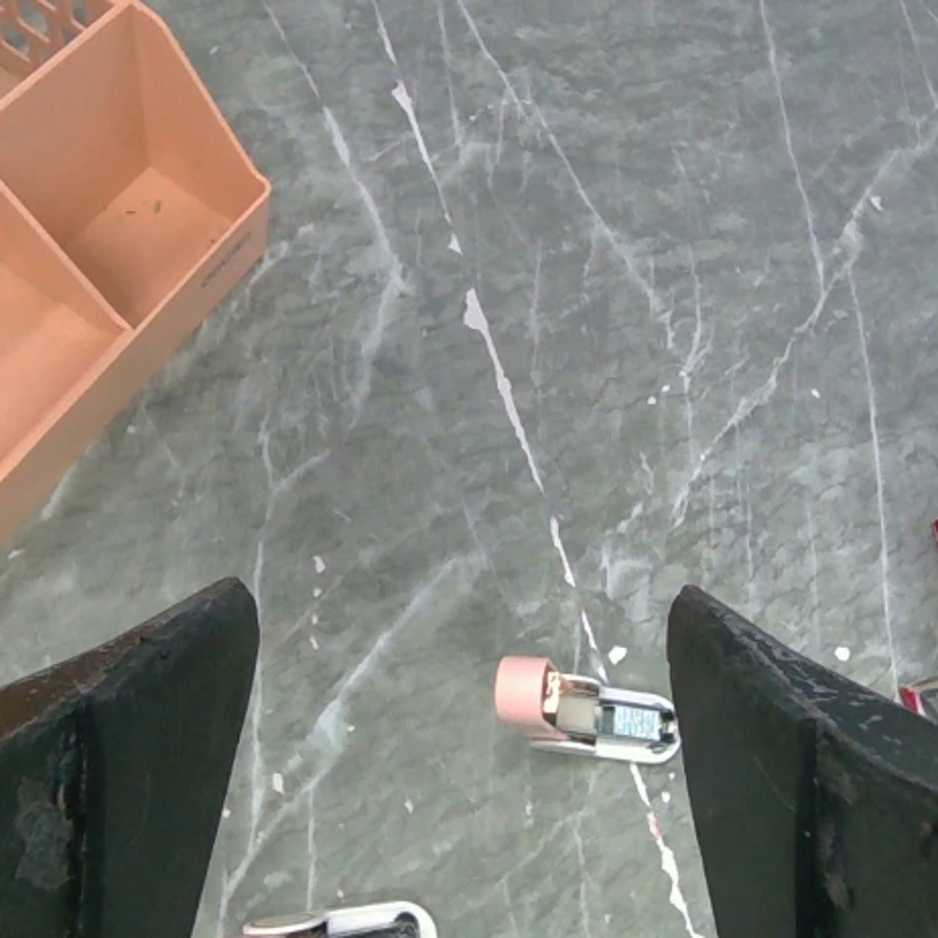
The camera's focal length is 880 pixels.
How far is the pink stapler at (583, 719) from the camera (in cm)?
34.0
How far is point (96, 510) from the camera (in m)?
0.328
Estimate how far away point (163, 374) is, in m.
0.351
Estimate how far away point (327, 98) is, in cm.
41.5
